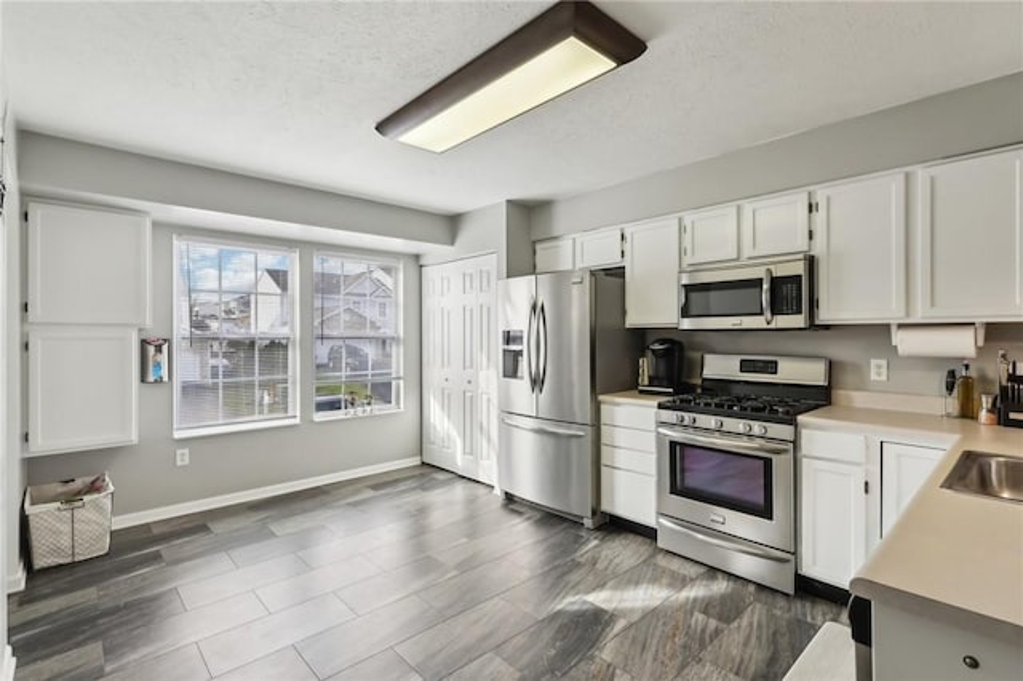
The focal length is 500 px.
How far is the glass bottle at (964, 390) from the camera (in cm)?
252.7
